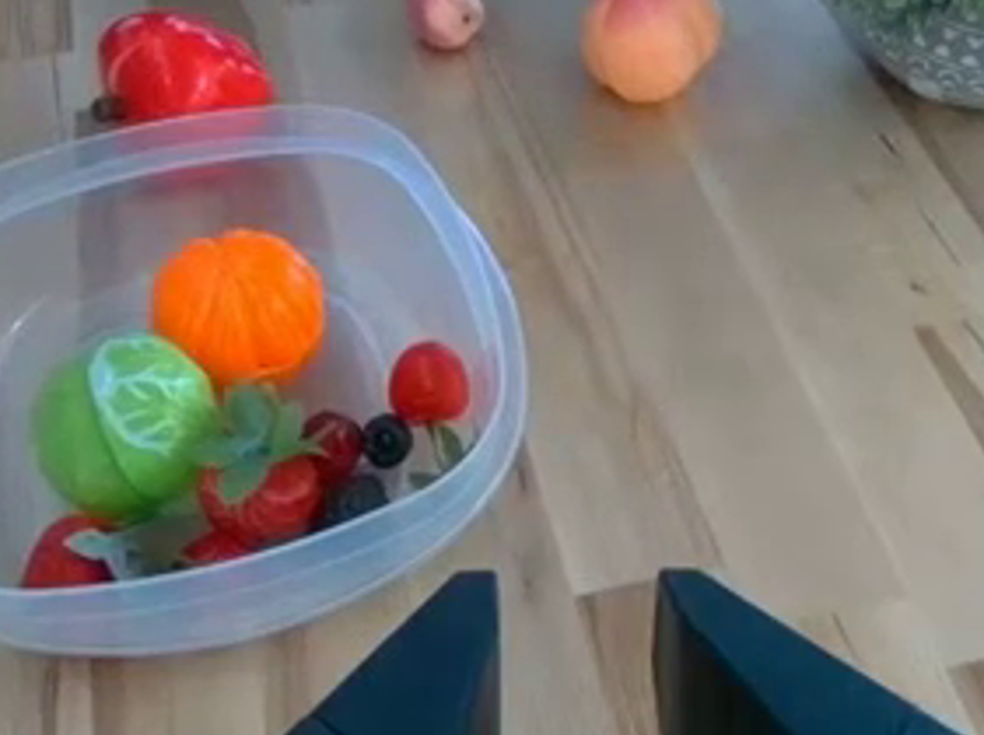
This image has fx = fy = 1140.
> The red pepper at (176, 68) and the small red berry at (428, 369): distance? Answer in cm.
14.9 cm
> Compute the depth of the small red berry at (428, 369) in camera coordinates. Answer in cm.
33.3 cm
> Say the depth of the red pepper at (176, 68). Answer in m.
0.389 m
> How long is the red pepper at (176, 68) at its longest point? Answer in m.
0.055 m
